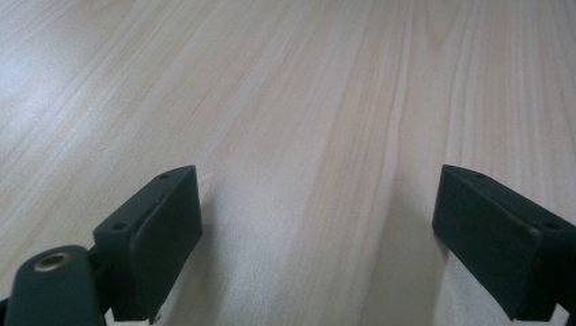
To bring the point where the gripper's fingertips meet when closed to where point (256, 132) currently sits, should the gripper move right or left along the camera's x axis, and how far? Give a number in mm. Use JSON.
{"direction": "left", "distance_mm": 23}

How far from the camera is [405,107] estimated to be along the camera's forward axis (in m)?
0.132

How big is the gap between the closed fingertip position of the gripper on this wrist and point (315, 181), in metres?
0.001

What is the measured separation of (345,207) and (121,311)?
0.075 metres

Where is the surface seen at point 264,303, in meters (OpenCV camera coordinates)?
(-0.008, 0.044, 0.093)

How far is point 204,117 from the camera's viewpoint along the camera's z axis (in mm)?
128

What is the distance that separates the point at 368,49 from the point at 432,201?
0.084 m

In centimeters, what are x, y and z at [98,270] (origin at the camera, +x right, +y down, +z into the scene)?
(-3.8, 2.1, 5.8)

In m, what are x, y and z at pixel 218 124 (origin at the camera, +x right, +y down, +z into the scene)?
(-0.030, -0.017, 0.127)

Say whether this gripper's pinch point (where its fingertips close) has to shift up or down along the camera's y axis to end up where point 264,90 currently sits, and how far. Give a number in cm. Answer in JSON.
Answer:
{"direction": "up", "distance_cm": 4.1}

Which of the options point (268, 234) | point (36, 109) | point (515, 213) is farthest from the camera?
point (36, 109)

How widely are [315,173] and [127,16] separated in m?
0.137

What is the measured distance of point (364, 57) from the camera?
0.147m

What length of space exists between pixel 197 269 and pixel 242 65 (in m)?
0.095

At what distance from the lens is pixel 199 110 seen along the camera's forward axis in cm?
13.0

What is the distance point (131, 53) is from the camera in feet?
0.480

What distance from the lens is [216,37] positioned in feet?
0.503

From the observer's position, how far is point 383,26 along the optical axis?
159 millimetres

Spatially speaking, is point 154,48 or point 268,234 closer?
point 268,234

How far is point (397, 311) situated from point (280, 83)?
0.339 ft

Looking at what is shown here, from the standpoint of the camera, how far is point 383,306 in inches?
3.67

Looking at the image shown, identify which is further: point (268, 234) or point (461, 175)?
point (268, 234)

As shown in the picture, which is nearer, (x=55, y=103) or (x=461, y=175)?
(x=461, y=175)

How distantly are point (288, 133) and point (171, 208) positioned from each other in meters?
0.064

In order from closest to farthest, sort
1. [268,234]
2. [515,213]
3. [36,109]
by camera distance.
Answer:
[515,213] < [268,234] < [36,109]

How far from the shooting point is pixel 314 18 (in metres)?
0.161

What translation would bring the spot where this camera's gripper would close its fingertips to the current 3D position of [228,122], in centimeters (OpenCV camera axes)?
(-3.5, -2.5, 1.4)
